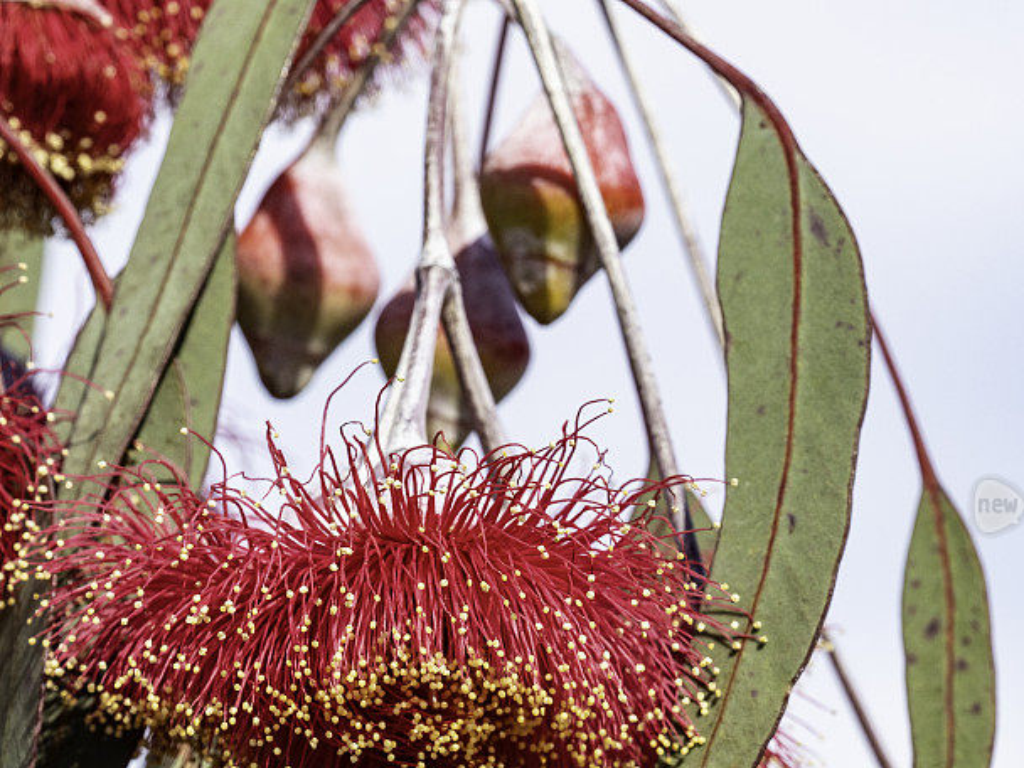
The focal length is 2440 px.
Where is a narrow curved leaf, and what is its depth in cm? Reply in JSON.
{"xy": [945, 696], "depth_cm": 22.3}
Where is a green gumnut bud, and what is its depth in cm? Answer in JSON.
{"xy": [553, 199], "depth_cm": 22.7}
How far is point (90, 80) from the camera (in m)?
0.245
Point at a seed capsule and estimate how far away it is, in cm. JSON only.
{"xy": [304, 273], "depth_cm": 23.4}
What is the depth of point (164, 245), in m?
0.213
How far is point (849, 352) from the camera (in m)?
0.193
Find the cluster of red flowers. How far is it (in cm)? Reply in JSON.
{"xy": [398, 644], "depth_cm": 18.6}
